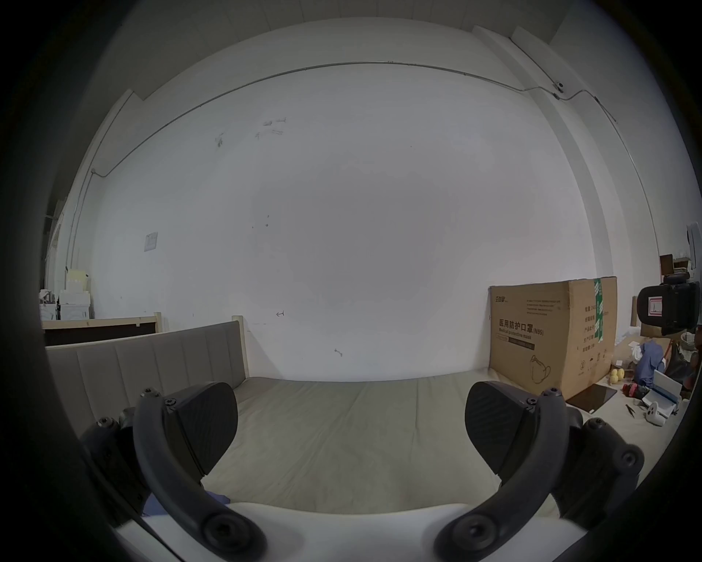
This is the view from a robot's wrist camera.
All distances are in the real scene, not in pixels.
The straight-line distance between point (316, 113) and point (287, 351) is 170 cm.
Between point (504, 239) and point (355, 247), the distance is 96 cm.
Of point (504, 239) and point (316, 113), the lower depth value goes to point (504, 239).
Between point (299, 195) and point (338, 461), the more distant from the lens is point (299, 195).
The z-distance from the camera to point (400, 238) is 112 cm.
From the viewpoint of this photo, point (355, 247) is 114 cm away.
